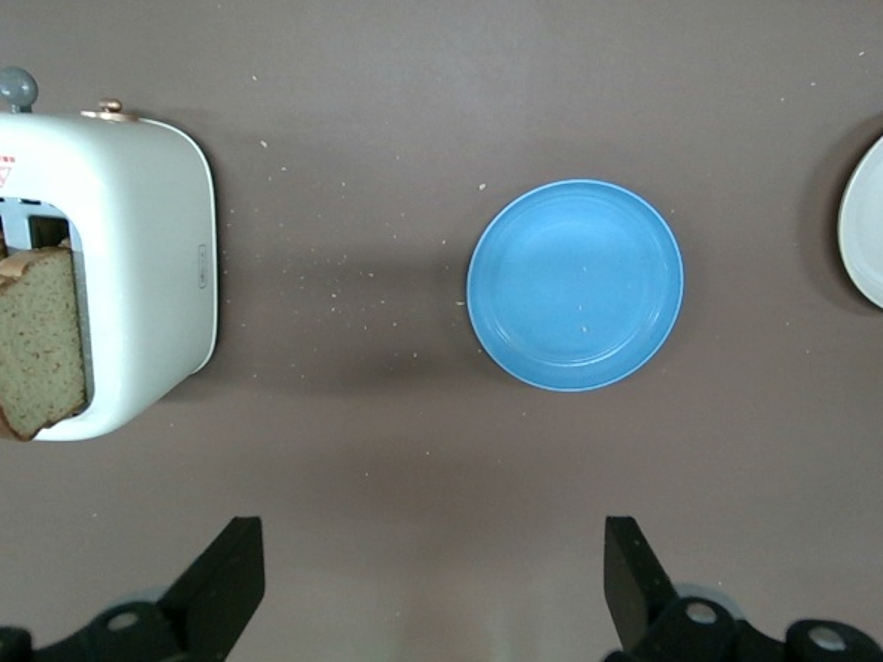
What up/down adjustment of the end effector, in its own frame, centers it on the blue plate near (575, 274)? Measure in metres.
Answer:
0.062 m up
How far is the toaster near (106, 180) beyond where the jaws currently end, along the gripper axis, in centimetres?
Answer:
Approx. 21.4 cm
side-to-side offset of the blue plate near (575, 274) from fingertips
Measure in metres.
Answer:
0.107 m right
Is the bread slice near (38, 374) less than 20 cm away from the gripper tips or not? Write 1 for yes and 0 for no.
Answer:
0
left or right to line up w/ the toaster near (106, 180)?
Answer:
Left
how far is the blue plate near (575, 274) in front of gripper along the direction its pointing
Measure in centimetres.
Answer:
Approx. 38.8 cm
